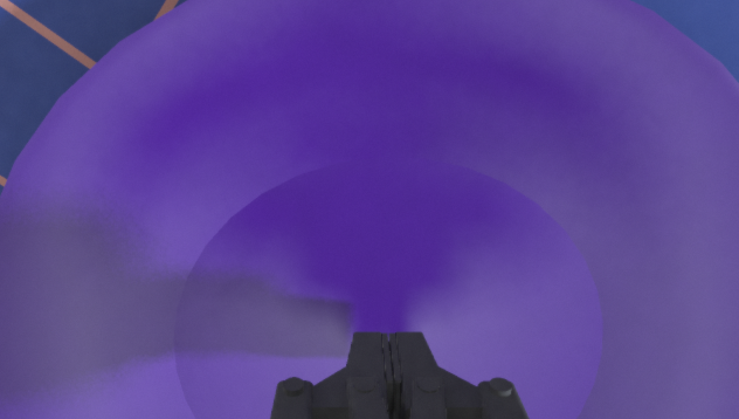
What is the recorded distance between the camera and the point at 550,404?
166 mm

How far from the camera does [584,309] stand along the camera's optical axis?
0.508 feet

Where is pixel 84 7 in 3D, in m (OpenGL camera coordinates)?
(-0.065, 0.046, -0.125)

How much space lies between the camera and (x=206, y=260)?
0.145 metres

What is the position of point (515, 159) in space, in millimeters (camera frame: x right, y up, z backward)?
(34, 12, -136)

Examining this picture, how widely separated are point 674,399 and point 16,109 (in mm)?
188

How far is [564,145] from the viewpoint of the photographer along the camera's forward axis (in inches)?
5.19

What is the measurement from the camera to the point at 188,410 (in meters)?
0.162

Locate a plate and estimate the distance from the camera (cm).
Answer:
(400, 207), 14.2 cm

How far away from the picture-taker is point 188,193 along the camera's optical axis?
0.133 m

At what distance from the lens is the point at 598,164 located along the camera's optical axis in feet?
0.438

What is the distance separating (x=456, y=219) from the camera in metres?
0.144
